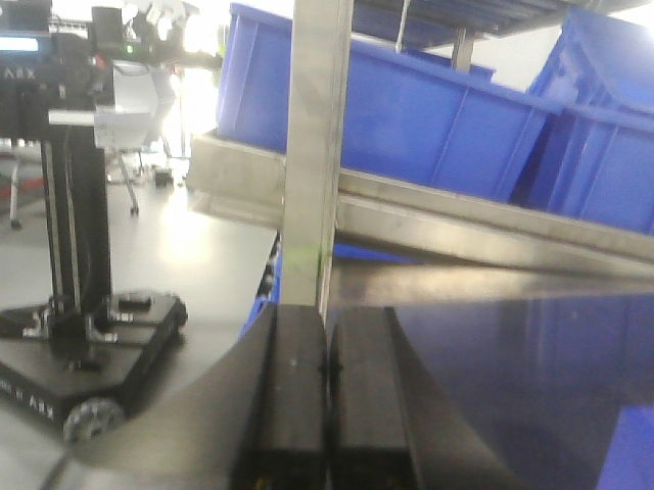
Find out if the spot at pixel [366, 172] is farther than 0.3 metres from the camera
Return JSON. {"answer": true}
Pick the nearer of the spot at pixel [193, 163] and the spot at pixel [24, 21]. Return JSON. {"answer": "spot at pixel [193, 163]"}
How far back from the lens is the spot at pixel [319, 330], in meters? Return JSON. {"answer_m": 0.107}
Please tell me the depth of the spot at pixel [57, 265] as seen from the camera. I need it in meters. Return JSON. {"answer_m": 1.332}
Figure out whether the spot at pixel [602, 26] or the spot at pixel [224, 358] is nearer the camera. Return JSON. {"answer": "spot at pixel [224, 358]"}
